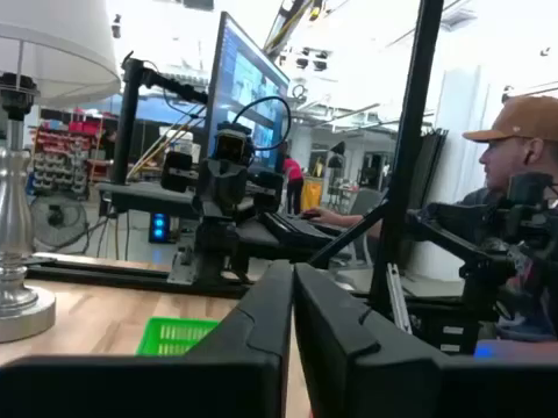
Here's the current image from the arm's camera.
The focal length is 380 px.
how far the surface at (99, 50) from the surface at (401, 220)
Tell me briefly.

About 685 millimeters apart.

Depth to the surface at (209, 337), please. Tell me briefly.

Roughly 63 millimeters.

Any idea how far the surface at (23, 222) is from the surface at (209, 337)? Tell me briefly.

About 605 millimeters apart.

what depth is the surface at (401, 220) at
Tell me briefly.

Roughly 871 millimeters from the viewpoint.

